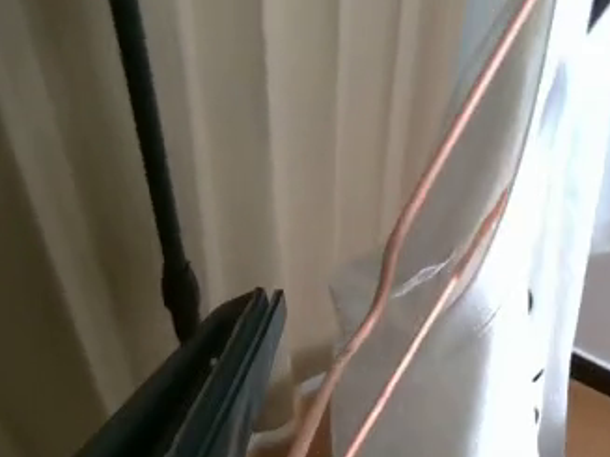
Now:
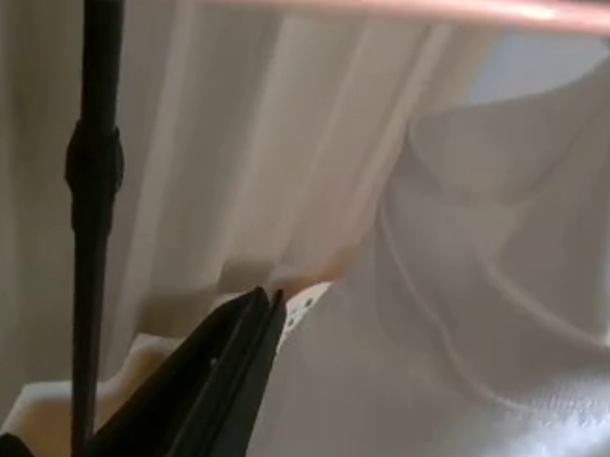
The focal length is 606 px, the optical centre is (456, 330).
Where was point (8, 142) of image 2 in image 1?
[112, 306]
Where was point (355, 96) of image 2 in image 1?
[346, 181]
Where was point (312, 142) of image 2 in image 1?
[326, 230]
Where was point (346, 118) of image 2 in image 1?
[345, 201]
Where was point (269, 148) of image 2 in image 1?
[294, 246]
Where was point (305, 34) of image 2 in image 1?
[291, 150]
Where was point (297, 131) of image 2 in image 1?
[311, 225]
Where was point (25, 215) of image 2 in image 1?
[136, 357]
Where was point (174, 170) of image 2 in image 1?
[229, 288]
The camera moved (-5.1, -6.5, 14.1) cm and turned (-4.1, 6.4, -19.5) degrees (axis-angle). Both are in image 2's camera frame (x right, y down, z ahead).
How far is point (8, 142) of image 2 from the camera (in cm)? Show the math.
In image 1: (112, 306)
Lens distortion: too large to triangulate
Estimated depth ≈ 58.3 cm
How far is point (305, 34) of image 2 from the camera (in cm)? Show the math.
In image 1: (291, 150)
Lens distortion: small
With the camera's turn undone = (291, 150) rotated by (4.1, -6.4, 19.5) degrees = (294, 36)
Shift in x = 294 − 305 = -11 px
Pixels from centre = 294 − 456 = -162 px
Depth = (focal length × move right − pixels from centre × move ahead) ÷ shift = (606 × (-5.1) − (-162) × 14.1) ÷ (-11) = (-3090.6 − (-2284.2)) ÷ (-11) = -806.4 ÷ (-11) = 73.3 cm
